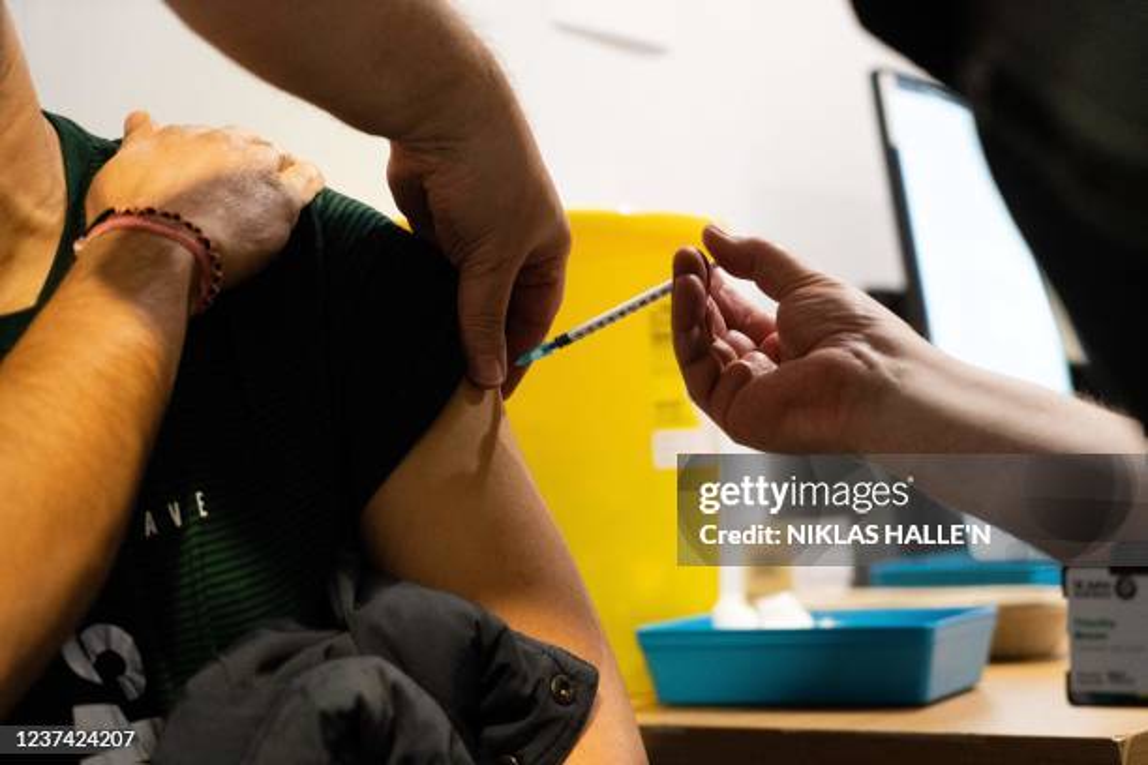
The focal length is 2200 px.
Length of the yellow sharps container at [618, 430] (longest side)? 0.28 m
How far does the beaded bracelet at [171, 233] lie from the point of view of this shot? 0.99 m
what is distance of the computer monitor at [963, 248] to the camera 1.63 m
